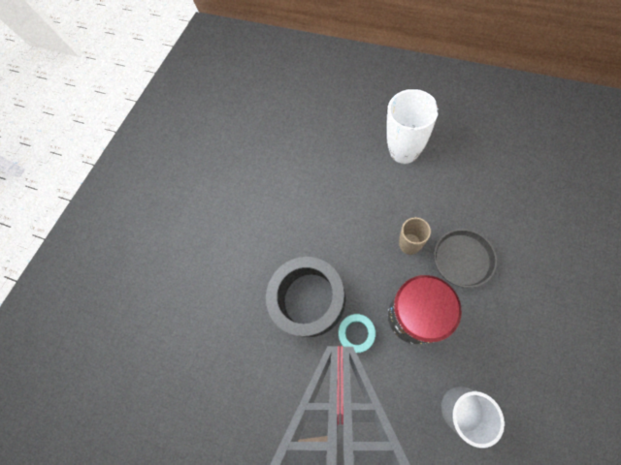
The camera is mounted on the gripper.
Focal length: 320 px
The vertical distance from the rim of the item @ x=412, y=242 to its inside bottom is 2 inches.
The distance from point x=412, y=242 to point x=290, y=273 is 7 inches.
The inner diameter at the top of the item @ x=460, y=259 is 3 inches.
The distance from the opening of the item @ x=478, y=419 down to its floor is 2 inches.
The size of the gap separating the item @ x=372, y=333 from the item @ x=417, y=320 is 1 inch.
